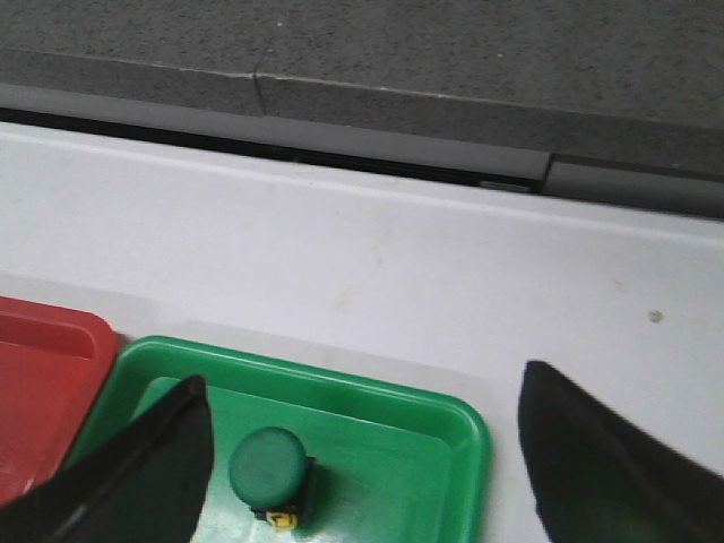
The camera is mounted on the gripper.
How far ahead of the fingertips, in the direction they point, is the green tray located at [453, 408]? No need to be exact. 19 centimeters or so.
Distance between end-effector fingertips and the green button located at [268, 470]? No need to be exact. It's 18 centimeters.
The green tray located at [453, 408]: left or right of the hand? Pretty sure it's right.
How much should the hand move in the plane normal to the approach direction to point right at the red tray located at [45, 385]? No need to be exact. The gripper should go 22 centimeters left and 15 centimeters down.
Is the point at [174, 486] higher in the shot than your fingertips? No.
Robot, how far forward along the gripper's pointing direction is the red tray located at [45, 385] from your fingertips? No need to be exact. About 24 centimeters along the axis.
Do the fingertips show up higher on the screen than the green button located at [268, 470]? Yes.
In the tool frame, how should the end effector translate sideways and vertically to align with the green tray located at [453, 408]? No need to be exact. Go 5 centimeters right and 13 centimeters down.
